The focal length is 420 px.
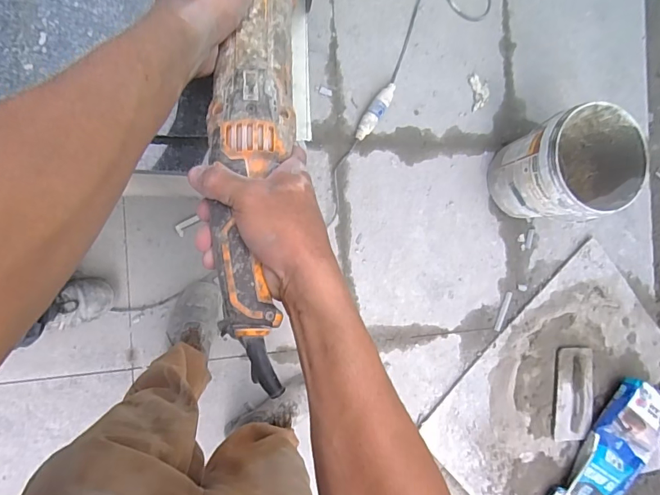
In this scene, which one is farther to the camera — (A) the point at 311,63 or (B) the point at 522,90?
(B) the point at 522,90

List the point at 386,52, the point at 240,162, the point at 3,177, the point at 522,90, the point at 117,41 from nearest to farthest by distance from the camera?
the point at 3,177 < the point at 117,41 < the point at 240,162 < the point at 386,52 < the point at 522,90

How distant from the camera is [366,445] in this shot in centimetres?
26.5

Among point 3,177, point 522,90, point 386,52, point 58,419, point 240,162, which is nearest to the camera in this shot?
point 3,177

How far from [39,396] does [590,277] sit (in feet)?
5.430

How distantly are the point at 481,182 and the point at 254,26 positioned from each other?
1156 millimetres

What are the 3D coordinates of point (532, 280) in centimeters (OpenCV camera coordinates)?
(66.6, 11.0, 138.7)

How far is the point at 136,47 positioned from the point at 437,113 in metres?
1.174

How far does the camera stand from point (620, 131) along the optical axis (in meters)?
1.136

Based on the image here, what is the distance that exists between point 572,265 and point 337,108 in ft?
3.063

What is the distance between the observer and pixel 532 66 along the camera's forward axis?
1382 mm

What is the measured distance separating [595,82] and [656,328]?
0.881m

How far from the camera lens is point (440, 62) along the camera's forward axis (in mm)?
1283

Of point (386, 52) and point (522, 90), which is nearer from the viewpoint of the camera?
point (386, 52)

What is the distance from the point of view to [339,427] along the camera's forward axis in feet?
0.890

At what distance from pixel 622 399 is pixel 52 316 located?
1.676 metres

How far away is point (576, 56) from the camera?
1.419 meters

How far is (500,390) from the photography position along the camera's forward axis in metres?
1.337

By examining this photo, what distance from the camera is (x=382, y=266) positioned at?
1.263 metres

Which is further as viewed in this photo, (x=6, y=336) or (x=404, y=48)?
(x=404, y=48)

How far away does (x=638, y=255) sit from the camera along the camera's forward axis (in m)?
1.485

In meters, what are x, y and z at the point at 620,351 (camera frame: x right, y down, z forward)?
(1.003, 0.360, 1.458)

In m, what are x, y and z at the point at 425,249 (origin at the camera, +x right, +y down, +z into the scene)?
(0.292, 0.006, 1.292)
